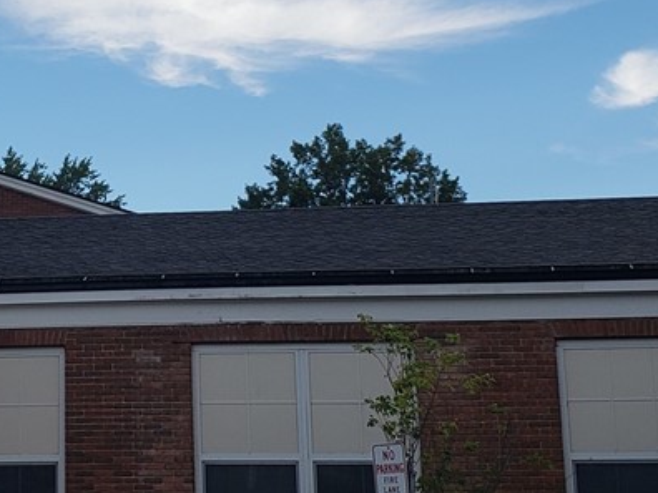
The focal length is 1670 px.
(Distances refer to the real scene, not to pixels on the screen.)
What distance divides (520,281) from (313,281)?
1.96 m

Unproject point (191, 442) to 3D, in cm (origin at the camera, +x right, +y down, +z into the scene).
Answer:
(-133, 192, 1638)

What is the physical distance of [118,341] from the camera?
54.5 feet

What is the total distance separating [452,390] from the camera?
16.4 m

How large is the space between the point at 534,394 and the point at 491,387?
1.32ft

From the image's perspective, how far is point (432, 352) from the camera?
1589 cm

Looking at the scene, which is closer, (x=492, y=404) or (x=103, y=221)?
(x=492, y=404)

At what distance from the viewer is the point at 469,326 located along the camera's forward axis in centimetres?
1659

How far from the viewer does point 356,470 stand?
16365 mm

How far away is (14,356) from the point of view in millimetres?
16704

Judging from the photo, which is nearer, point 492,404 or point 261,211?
point 492,404

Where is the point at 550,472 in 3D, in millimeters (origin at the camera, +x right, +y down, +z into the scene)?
(2033, 2106, 16179)

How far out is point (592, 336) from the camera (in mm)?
16489

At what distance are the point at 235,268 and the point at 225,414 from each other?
1.49 metres

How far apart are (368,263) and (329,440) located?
6.05 ft

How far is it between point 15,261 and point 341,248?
11.3ft

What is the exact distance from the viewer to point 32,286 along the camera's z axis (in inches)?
654

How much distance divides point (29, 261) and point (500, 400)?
5118 millimetres

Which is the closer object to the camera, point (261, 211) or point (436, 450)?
point (436, 450)

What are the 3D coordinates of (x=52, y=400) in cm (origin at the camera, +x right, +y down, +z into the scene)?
(-275, 155, 1659)

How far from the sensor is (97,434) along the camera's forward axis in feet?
53.7
